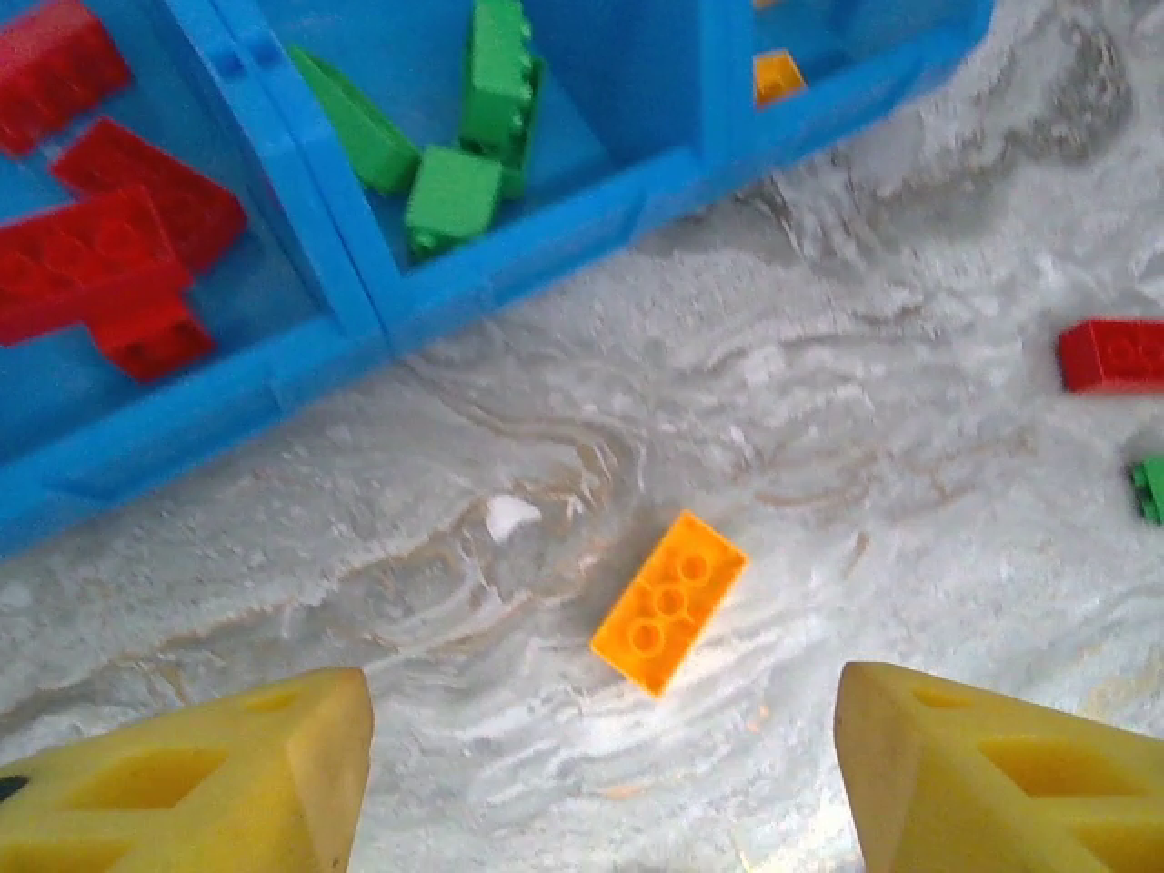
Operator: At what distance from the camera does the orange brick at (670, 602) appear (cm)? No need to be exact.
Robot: About 27 centimeters.
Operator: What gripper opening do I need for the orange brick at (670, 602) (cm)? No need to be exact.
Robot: About 3 centimeters.
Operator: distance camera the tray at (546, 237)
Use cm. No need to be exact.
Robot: About 26 centimeters.
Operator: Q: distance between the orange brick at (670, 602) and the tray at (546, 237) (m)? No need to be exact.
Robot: About 0.14 meters.
